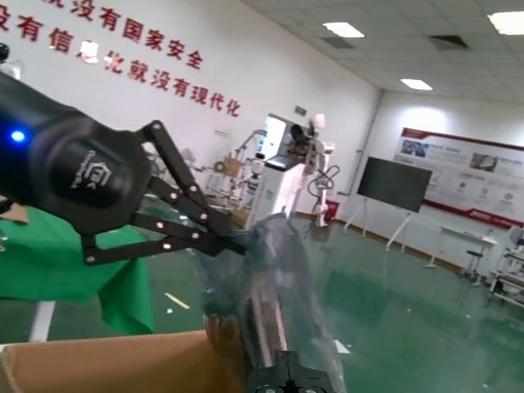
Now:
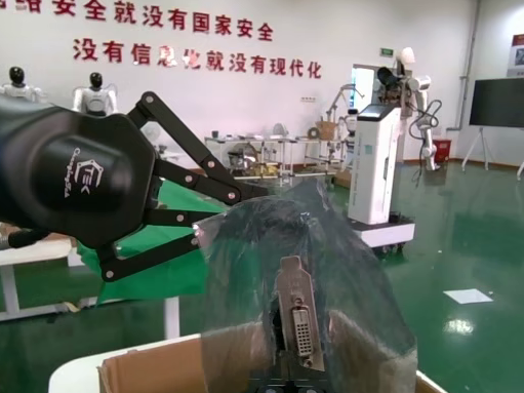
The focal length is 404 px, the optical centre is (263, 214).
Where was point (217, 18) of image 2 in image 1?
[151, 32]
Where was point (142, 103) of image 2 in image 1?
[149, 128]
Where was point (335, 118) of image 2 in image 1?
[243, 158]
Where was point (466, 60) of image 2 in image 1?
[364, 137]
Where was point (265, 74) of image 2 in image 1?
[185, 98]
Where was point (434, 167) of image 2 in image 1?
[322, 224]
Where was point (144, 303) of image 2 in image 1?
[7, 303]
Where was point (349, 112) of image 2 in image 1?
[256, 155]
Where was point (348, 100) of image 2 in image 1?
[257, 144]
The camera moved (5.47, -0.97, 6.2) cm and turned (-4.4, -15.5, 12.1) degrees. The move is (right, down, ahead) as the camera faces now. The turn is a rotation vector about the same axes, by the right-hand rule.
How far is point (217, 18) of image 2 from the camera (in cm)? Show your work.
Same point in image 1: (151, 32)
Lens distortion: small
Without the rotation = (151, 32) rotated by (4.4, 15.5, -12.1) degrees = (222, 20)
Disparity in x = 222 - 217 = 5 px, too small to triangulate
Depth ≈ 575.7 cm
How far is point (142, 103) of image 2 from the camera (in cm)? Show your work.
Same point in image 1: (149, 128)
Lens distortion: small
Without the rotation = (149, 128) rotated by (4.4, 15.5, -12.1) degrees = (241, 114)
Disparity in x = 241 - 142 = 99 px
Pixels from centre = 241 - 263 = -22 px
Depth = (focal length * move right - pixels from centre * move ahead) / disparity = (404 * 5.47 - (-22) * 6.2) / 99 = (2209.88 - (-136.4)) / 99 = 2346.28 / 99 = 23.7 cm
